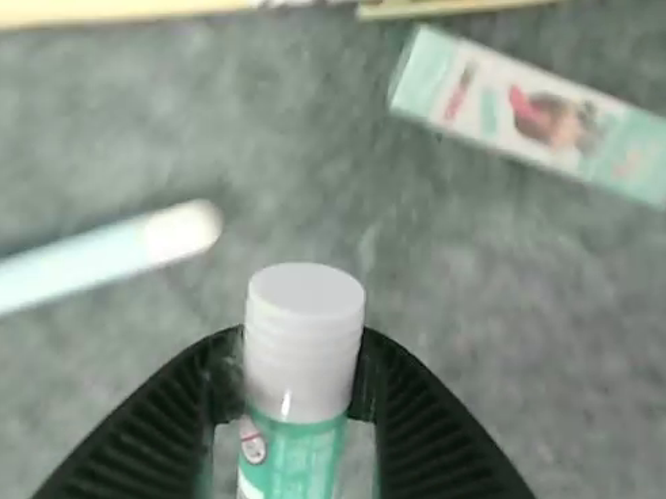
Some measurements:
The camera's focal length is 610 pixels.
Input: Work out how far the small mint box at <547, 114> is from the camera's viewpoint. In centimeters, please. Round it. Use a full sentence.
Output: The small mint box at <547, 114> has a depth from the camera of 12 centimeters.
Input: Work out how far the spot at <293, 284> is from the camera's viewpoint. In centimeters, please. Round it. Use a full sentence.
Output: The spot at <293, 284> has a depth from the camera of 12 centimeters.
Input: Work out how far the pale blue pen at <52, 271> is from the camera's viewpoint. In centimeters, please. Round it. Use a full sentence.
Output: The pale blue pen at <52, 271> has a depth from the camera of 14 centimeters.
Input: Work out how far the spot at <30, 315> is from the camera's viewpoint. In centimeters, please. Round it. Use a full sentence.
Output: The spot at <30, 315> has a depth from the camera of 16 centimeters.
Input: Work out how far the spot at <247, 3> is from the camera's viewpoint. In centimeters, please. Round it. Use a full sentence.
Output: The spot at <247, 3> has a depth from the camera of 11 centimeters.
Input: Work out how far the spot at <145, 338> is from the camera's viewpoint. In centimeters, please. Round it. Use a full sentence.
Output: The spot at <145, 338> has a depth from the camera of 16 centimeters.
